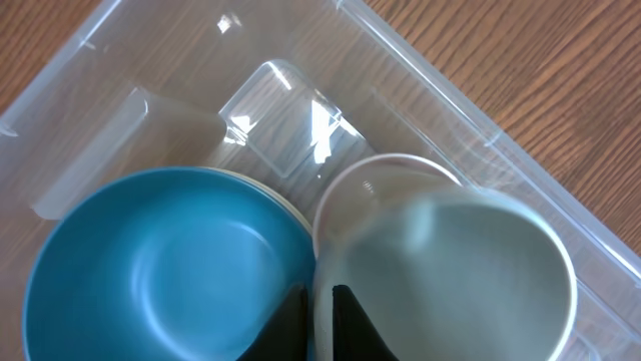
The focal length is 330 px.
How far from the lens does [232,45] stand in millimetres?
265

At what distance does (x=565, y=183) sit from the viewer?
253 millimetres

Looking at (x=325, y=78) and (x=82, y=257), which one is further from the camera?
(x=325, y=78)

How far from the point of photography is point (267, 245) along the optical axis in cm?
23.0

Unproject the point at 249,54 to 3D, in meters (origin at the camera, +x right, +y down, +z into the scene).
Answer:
(-0.059, -0.103, 0.264)

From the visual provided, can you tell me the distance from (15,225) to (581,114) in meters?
0.48

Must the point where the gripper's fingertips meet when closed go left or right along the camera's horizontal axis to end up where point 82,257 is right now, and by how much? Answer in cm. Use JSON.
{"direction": "left", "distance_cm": 14.0}

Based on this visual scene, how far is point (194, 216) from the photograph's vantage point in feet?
0.74

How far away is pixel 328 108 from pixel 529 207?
177 millimetres

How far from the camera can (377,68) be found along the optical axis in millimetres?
259

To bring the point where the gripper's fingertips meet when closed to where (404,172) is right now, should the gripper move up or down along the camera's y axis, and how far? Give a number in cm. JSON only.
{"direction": "up", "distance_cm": 4.0}

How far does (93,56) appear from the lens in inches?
10.69

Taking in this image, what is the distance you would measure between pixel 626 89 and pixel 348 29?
0.724ft

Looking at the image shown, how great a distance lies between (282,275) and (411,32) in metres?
0.21

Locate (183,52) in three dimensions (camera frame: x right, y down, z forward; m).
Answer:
(-0.115, -0.107, 0.267)

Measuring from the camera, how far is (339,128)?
10.29 inches

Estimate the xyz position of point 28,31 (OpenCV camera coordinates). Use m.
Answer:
(-0.250, -0.127, 0.274)

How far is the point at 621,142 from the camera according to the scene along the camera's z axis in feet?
0.82

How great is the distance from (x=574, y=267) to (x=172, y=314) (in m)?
0.31

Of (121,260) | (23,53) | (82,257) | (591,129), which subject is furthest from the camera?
(23,53)

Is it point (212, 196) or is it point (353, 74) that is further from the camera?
point (353, 74)

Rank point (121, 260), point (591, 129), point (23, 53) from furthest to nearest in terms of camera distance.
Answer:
point (23, 53), point (591, 129), point (121, 260)

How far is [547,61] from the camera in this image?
252 mm

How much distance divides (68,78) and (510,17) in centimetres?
36.6

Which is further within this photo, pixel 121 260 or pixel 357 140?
pixel 357 140

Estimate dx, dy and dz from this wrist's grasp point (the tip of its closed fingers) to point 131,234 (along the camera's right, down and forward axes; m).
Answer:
(-0.124, 0.001, 0.116)

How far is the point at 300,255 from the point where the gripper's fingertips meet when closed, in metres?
0.12
